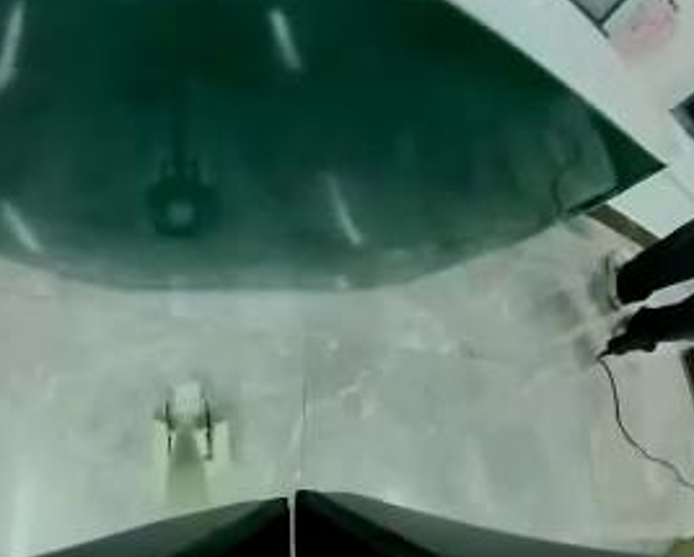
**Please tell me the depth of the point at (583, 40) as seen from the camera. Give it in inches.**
23.6

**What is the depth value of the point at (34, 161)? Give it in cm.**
21.8

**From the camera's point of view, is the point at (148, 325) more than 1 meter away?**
No

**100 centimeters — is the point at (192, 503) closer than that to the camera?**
Yes

